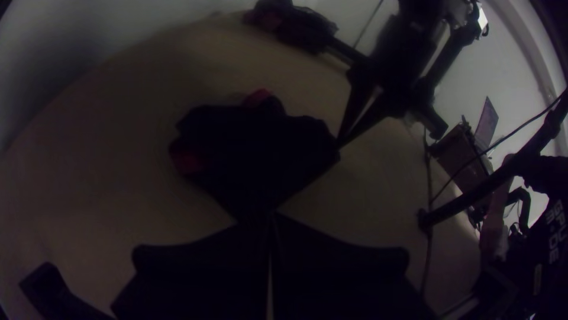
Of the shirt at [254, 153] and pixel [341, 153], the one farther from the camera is pixel [341, 153].
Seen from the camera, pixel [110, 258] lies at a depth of 0.153 meters.
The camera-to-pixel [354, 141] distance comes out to 0.360 meters.
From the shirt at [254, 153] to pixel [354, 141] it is 0.210 meters.
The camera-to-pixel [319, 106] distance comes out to 0.385 meters.
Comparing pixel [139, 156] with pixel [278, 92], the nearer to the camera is pixel [139, 156].
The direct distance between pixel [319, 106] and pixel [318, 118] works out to 0.038 meters.
